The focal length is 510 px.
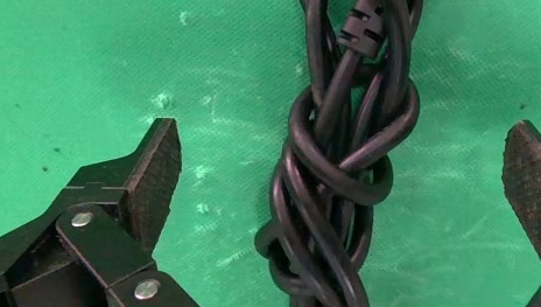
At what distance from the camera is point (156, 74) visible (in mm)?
201

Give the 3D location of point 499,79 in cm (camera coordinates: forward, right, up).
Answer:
(18.6, 8.8, 2.8)

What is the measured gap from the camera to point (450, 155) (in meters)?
0.196

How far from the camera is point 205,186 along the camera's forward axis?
213 millimetres

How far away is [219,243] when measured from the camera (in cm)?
21.9

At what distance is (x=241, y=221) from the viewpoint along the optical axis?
0.705 ft

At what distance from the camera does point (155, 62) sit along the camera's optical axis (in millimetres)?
200

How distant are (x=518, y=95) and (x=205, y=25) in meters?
0.124

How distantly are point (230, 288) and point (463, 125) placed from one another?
0.119 metres

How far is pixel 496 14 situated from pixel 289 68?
80 mm

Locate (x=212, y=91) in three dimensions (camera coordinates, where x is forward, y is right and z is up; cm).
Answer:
(20.1, -2.2, 2.5)

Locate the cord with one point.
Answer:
[341,139]

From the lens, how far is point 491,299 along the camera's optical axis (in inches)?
8.40

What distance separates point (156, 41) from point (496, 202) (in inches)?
5.87

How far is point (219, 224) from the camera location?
217 millimetres
